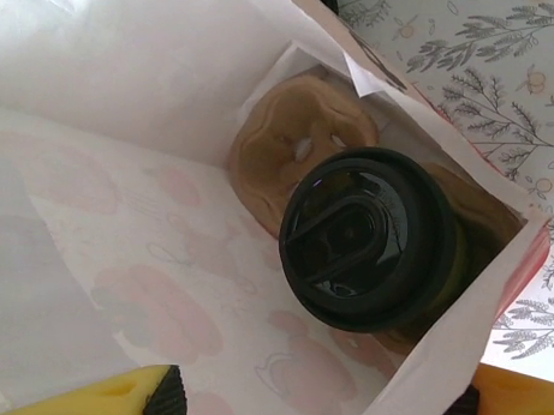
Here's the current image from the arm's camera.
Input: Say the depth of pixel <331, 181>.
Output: 23.6 centimeters
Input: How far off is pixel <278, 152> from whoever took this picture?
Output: 35.1 centimeters
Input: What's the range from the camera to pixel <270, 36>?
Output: 29.4 centimeters
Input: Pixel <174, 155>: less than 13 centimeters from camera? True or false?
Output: false
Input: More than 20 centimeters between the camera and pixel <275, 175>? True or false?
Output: true
